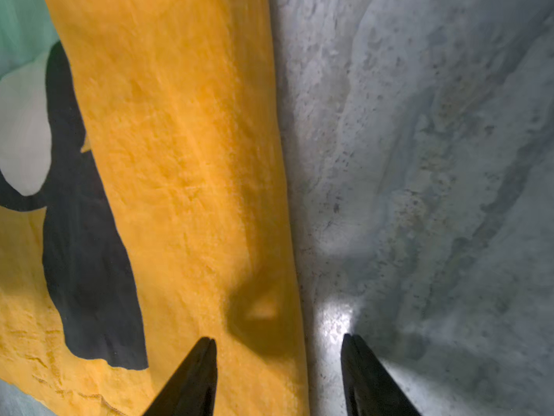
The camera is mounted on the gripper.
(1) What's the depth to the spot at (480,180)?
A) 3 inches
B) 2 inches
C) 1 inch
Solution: A)
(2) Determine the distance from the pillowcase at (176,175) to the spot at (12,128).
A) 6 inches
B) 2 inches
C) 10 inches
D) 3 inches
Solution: A)
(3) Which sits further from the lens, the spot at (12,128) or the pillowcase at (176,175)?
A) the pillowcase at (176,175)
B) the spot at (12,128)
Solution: B)
